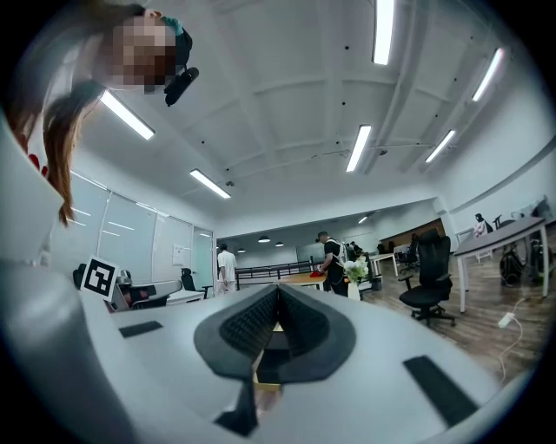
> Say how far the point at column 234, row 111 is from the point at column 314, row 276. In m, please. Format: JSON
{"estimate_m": 3.577}
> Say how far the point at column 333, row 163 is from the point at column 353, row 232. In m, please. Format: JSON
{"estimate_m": 3.365}
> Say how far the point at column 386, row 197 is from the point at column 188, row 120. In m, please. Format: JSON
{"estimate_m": 5.346}
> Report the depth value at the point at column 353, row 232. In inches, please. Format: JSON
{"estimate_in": 212.8}
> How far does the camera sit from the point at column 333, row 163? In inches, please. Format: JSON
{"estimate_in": 140.5}
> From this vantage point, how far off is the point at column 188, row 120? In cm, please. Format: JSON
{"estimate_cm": 186.8}
